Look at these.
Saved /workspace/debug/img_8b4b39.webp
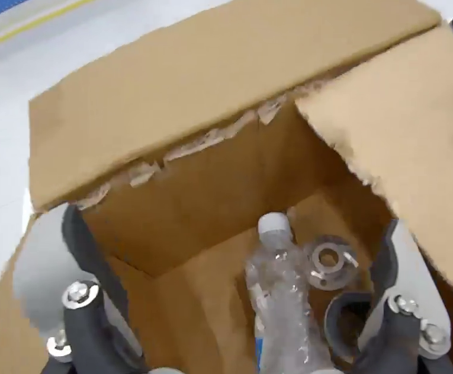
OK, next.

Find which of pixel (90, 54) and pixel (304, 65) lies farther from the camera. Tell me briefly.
It's pixel (90, 54).

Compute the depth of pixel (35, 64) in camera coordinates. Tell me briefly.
1.96 meters or so.

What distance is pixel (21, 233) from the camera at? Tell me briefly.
That's 1.26 meters.

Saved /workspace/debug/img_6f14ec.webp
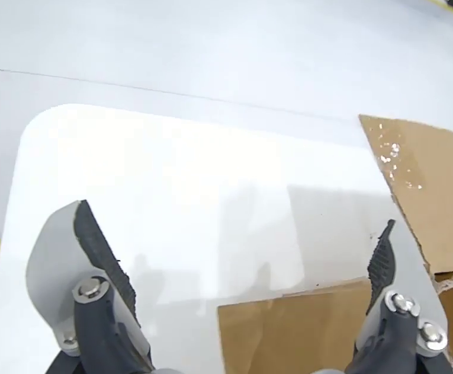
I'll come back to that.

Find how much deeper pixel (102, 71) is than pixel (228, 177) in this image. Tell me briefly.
Roughly 0.81 meters farther from the camera.

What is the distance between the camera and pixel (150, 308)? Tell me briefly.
0.24 meters.

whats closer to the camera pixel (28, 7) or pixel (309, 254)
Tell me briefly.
pixel (309, 254)

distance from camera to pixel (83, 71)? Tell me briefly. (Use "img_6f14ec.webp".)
Close to 1.10 meters.

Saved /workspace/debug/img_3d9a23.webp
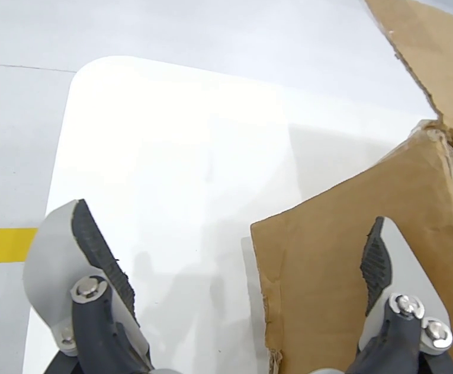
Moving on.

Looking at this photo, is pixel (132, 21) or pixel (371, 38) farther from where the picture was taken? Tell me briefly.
Pixel (371, 38).

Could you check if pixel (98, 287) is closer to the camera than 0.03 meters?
no

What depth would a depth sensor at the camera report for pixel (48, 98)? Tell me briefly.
Pixel (48, 98) sits about 1.02 meters away.

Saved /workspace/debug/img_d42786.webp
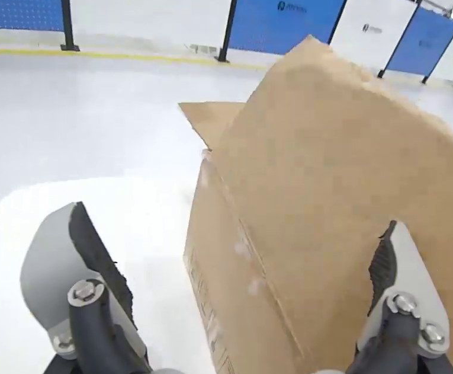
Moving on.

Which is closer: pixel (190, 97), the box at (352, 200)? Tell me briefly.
It's the box at (352, 200).

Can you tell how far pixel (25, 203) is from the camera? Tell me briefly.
Close to 0.36 meters.

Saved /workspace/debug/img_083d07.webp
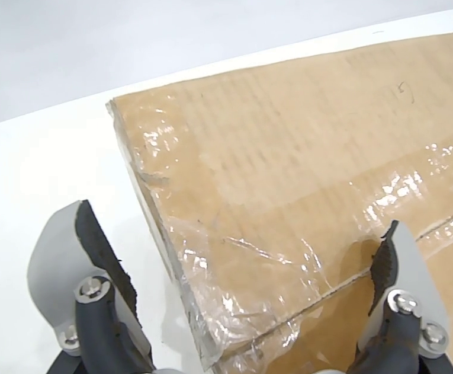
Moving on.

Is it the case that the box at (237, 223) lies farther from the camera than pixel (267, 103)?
no

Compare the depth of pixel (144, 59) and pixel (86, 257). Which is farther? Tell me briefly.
My answer is pixel (144, 59).

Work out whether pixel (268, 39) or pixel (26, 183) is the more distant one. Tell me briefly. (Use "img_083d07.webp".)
The more distant is pixel (268, 39).

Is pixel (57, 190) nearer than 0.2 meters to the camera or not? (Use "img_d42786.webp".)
no

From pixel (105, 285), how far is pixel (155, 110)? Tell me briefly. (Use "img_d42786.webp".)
Around 2.06 meters, point to point.

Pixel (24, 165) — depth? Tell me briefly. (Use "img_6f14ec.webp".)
The camera is 0.25 meters from pixel (24, 165).

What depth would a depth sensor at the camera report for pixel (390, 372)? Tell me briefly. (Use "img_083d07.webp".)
It's roughly 0.06 meters from the lens.

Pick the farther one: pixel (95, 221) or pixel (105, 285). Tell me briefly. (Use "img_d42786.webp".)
I think pixel (95, 221).

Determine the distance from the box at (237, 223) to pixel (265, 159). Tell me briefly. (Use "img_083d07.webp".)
Around 0.03 meters, point to point.

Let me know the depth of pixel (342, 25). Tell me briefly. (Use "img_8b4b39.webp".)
Depth: 0.21 meters.

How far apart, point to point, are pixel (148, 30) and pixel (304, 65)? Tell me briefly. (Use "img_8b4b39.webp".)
About 1.98 meters, straight-line.

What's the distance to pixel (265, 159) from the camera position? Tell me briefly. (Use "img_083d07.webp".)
0.13 meters from the camera.

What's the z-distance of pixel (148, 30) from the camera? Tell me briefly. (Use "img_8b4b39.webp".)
Roughly 1.87 meters.

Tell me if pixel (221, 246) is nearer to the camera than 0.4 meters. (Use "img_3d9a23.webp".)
yes

